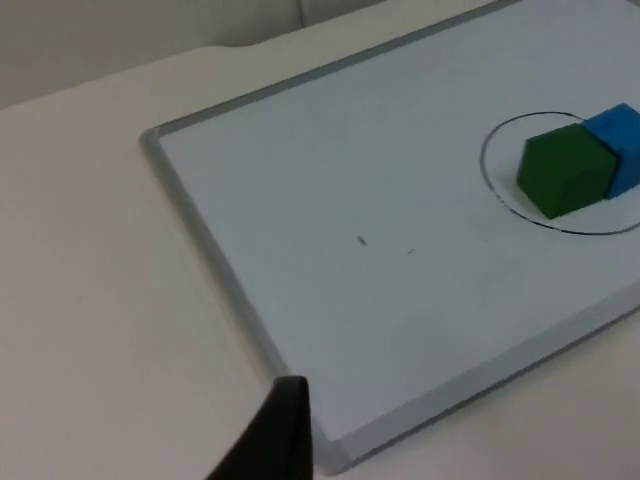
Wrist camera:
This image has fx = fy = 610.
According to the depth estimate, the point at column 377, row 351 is 17.3 inches from the camera.
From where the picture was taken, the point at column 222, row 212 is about 21.3 inches away.
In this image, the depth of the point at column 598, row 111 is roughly 23.5 inches.
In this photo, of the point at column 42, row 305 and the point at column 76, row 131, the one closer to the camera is the point at column 42, row 305.
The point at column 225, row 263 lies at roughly 19.8 inches from the camera.
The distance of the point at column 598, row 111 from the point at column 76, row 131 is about 20.5 inches.
